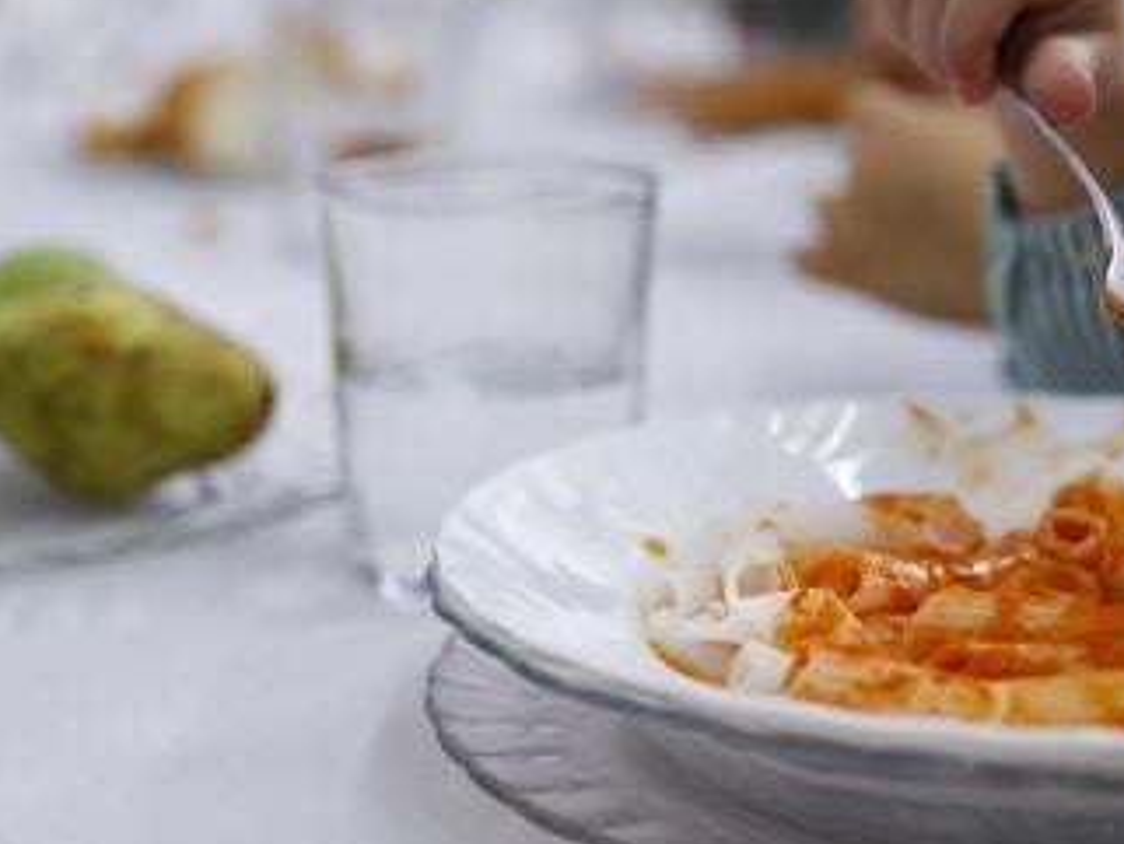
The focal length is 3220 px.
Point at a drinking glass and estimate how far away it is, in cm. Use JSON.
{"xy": [474, 327], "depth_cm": 73.0}
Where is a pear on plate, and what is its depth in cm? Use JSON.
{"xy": [99, 386], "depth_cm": 74.3}
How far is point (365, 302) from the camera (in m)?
0.72
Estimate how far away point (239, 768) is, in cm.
62.1
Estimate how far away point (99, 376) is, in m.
0.74
